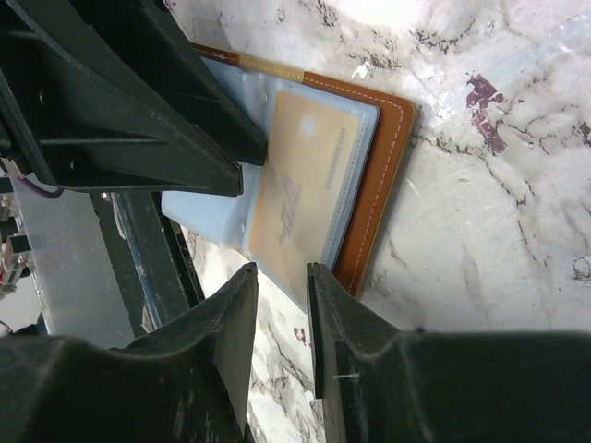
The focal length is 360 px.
From the image, estimate how long the tan card at (312,134) really is. [m]
Answer: about 0.086 m
The tan card at (312,134) is how far from the camera in m?
Answer: about 0.150 m
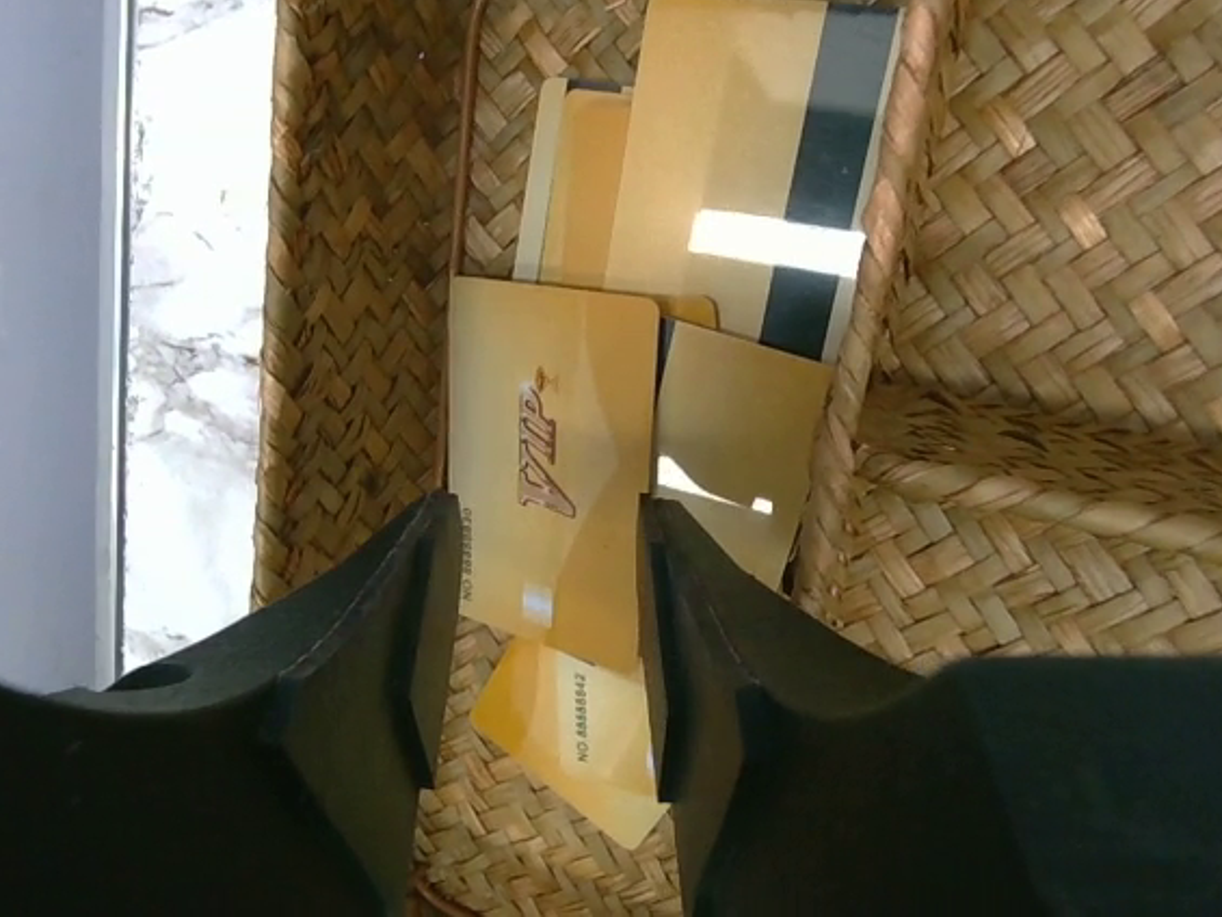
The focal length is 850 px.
From the image, estimate how long the tan credit card at (552,366) really is. [m]
Answer: about 0.084 m
The tan credit card at (552,366) is how far from the camera in m?
Answer: about 0.188 m
